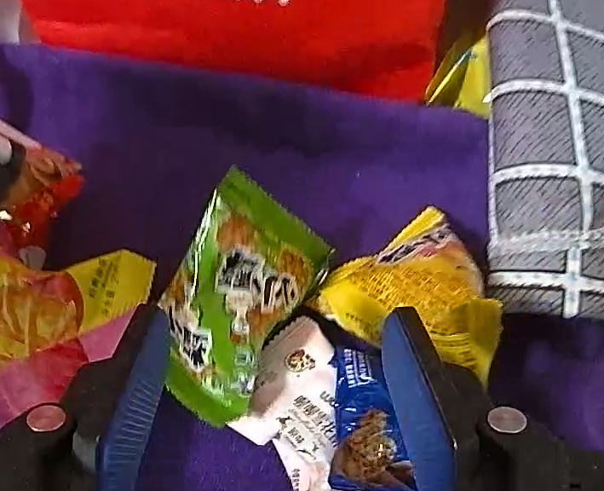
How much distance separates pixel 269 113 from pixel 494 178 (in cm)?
10.9

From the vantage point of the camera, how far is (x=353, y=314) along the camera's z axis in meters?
0.195

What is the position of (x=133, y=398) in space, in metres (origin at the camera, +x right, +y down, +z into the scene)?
(-0.028, 0.026, 0.082)

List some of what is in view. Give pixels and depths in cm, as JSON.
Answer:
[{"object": "yellow-pink packet", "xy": [19, 320], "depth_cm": 16.6}, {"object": "green packet", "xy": [240, 285], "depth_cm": 18.0}, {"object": "purple towel", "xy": [231, 149], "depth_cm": 25.4}, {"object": "yellow packet", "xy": [411, 276], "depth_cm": 17.8}]

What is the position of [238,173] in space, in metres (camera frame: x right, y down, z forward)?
(-0.022, -0.025, 0.179)

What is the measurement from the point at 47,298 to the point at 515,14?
231mm

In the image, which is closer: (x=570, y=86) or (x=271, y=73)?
(x=570, y=86)

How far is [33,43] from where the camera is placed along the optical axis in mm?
260

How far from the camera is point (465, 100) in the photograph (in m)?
0.239

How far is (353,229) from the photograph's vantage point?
0.769ft

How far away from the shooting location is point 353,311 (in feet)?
0.638

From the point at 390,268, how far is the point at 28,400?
138 millimetres

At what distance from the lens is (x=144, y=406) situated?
0.086 metres

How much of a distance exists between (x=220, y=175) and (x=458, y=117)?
0.380 ft

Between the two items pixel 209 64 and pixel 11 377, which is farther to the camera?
pixel 209 64

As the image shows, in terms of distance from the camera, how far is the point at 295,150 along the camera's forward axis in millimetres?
250

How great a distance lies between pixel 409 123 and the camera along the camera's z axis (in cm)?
22.9

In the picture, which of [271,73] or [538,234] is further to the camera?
[271,73]
